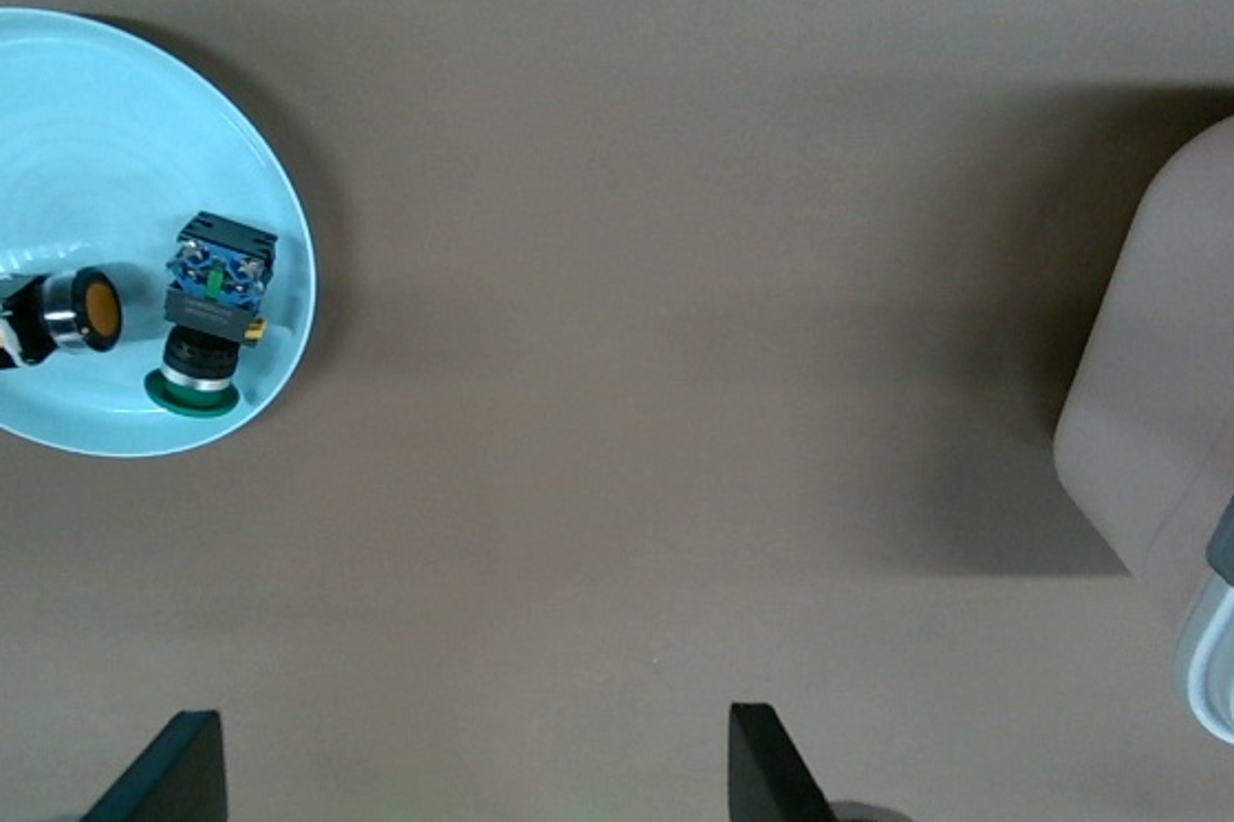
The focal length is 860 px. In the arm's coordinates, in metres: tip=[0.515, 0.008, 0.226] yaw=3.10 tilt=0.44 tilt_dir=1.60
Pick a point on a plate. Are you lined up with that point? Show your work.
Plate: pixel (7, 137)
Going straight down, the gripper lands at: (491, 273)
Error right in the image ≈ -0.186 m
Error up in the image ≈ 0.062 m
Image right, in the arm's axes = (cos(yaw), sin(yaw)) = (cos(3.10), sin(3.10)) = (-0.999, 0.042)
Image up, in the arm's axes = (-sin(yaw), cos(yaw)) = (-0.042, -0.999)
Move = error right × image right + error up × image up = -0.186 × (-0.999, 0.042) + 0.062 × (-0.042, -0.999) = (0.183, -0.070) m
New position = tip + move = (0.515, 0.008) + (0.183, -0.070) = (0.698, -0.062) m
Length of the move = √(0.183² + (-0.070)²) = 0.196 m
Lined up (within 0.02 m)? 0.196 ≥ 0.02, so no
